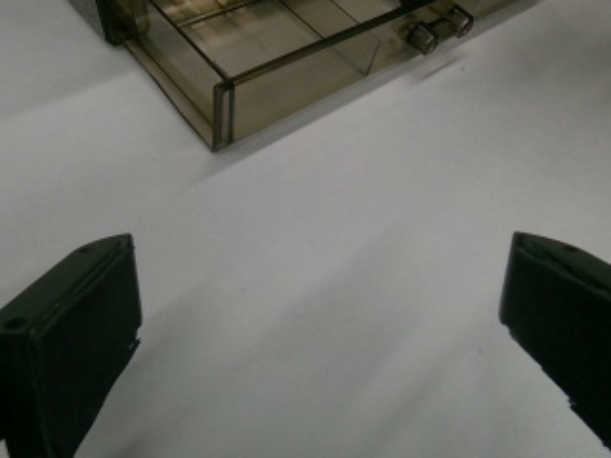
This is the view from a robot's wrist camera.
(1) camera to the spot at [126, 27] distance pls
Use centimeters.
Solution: The depth is 16.7 cm.
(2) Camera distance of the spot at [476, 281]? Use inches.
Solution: About 5.5 in from the camera.
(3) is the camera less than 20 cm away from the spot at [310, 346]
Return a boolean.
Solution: True
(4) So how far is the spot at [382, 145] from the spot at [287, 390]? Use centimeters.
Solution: About 10.0 cm apart.
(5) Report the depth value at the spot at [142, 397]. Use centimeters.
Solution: About 10.3 cm.
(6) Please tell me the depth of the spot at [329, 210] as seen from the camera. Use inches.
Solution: Somewhere near 5.7 in.
